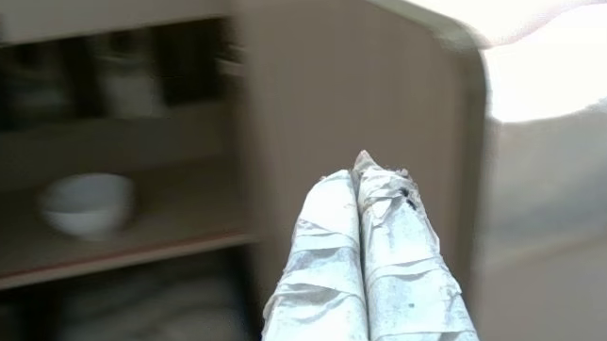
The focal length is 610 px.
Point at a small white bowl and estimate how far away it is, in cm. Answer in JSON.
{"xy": [67, 205], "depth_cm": 86.2}
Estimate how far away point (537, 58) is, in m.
0.88
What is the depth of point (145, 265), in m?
1.13
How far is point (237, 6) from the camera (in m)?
0.55
